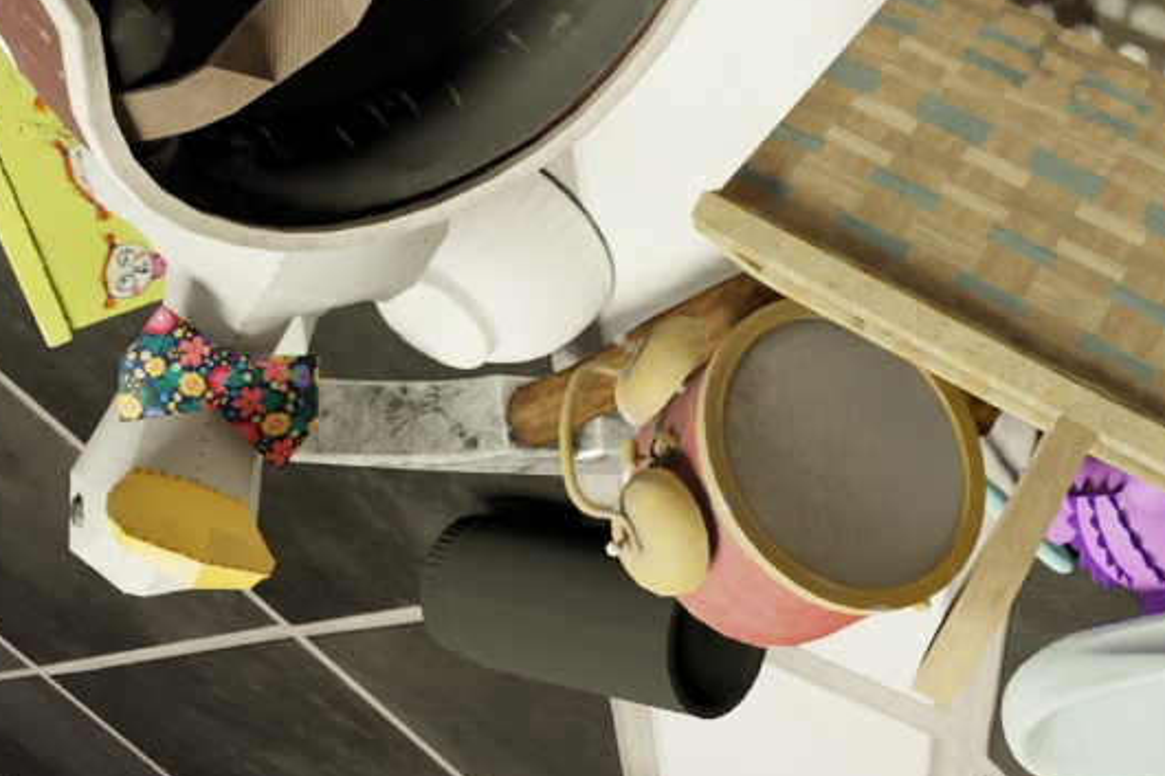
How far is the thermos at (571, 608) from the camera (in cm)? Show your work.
Opposite edges: (425, 560), (764, 657)
Physical size parallel to the image plane ≈ 18.7 cm
Size in pixels = √((764 - 425)² + (657 - 560)²) = 353 px
Focal length ≈ 2020 px
Depth = focal length · physical size / size in pixels = 2020 · 18.7 / 353 = 107.0 cm
